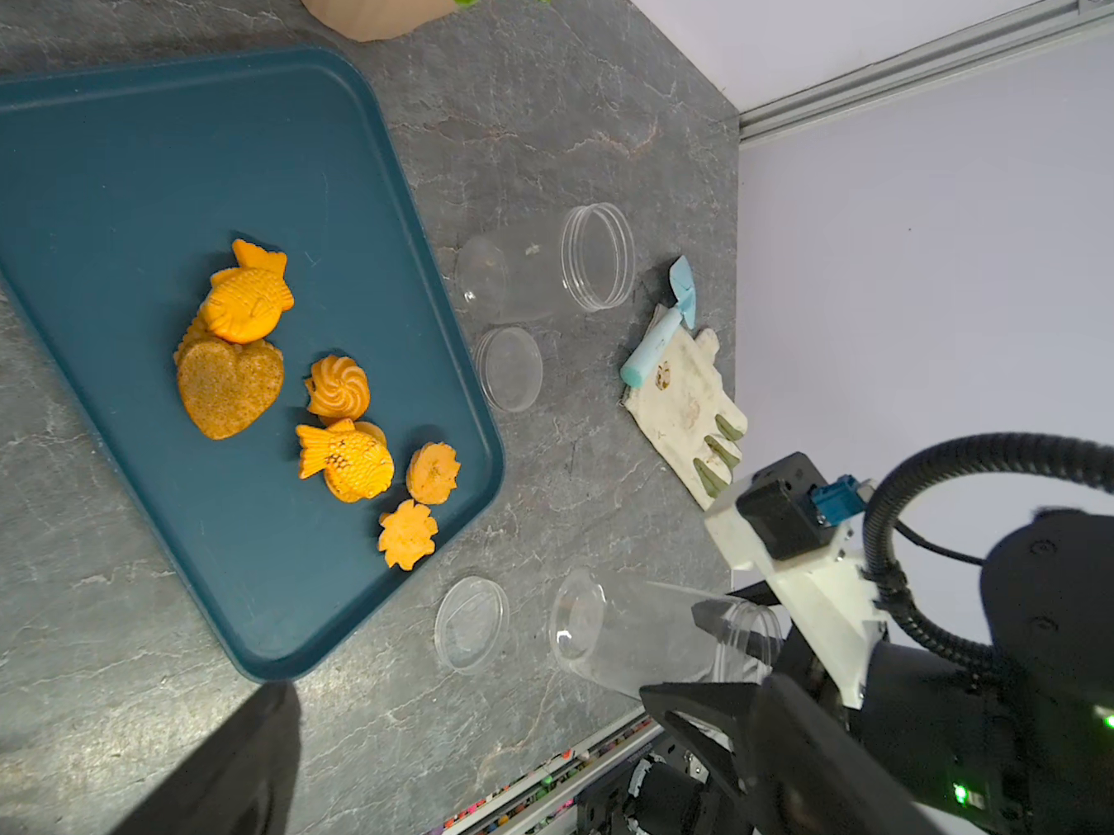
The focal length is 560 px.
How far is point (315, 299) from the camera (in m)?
0.334
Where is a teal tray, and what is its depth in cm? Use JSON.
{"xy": [98, 193], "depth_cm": 26.0}
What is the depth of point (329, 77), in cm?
34.0
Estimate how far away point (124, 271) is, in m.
0.267
